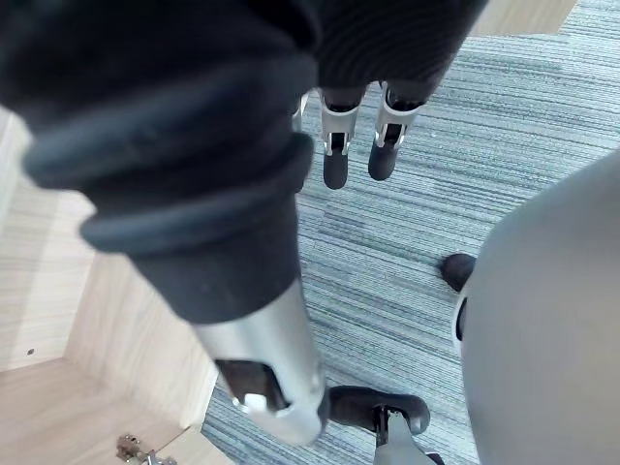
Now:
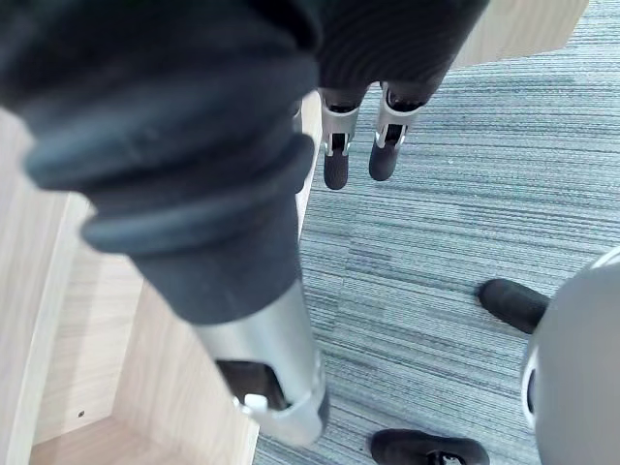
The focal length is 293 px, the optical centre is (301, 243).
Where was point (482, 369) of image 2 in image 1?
[434, 336]
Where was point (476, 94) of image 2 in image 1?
[467, 69]
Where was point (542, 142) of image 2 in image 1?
[522, 126]
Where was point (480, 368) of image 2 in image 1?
[433, 335]
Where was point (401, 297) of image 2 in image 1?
[368, 264]
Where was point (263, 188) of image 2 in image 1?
on the gripper
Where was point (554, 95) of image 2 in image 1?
[540, 80]
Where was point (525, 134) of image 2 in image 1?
[507, 116]
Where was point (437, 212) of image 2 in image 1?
[413, 184]
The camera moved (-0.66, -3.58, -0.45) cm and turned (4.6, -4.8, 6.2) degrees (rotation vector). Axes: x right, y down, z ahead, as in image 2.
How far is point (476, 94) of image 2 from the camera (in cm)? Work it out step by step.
In image 1: (467, 69)
Lens distortion: small
With the camera's turn undone = (467, 69) rotated by (-4.6, 4.8, -6.2) degrees = (473, 74)
Parallax in y = 74 - 94 = -20 px
Pixels from centre = 74 - 243 = -169 px
Depth = (focal length · move down - pixels from centre · move ahead) / parallax = (293 · (-3.58) - (-169) · (-0.45)) / (-20) = (-1048.94 - 76.05) / (-20) = -1124.99 / (-20) = 56.2 cm
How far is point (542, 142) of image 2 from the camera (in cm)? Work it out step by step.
In image 1: (522, 126)
Lens distortion: small
With the camera's turn undone = (522, 126) rotated by (-4.6, 4.8, -6.2) degrees = (541, 121)
Parallax in y = 121 - 142 = -21 px
Pixels from centre = 121 - 243 = -122 px
Depth = (focal length · move down - pixels from centre · move ahead) / parallax = (293 · (-3.58) - (-122) · (-0.45)) / (-21) = (-1048.94 - 54.9) / (-21) = -1103.84 / (-21) = 52.6 cm
